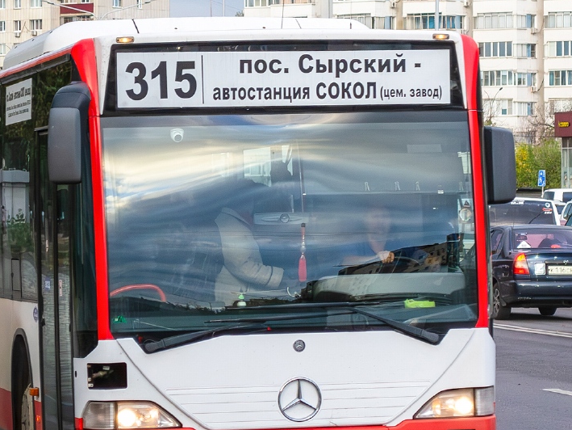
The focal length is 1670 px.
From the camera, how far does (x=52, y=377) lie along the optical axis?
8.97 m

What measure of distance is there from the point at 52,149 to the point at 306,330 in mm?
1576

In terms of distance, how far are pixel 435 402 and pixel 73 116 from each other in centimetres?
235

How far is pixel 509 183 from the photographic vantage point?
872 cm

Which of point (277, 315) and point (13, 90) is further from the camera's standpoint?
point (13, 90)

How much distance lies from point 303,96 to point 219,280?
1.07m

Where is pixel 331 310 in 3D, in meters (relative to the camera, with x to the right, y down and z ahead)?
(0.23, 0.48, 8.48)

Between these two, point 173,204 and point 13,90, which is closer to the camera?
point 173,204

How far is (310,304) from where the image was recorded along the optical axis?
8.46 metres

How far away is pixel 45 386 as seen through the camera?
361 inches

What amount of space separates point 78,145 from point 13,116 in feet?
6.59

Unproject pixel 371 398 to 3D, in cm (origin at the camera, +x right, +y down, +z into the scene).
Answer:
(43, 92, 848)

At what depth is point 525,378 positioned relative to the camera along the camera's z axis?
16.5 metres

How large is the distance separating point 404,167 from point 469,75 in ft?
2.14

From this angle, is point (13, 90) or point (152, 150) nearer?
point (152, 150)

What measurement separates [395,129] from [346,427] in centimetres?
156

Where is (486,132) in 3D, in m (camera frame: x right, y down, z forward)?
(1.05, -0.43, 8.79)

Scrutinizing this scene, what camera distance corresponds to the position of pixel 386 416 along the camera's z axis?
8.50 m

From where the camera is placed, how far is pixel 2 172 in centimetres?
1030

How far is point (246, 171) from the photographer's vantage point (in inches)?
334

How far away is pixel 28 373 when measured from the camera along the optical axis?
9631 millimetres
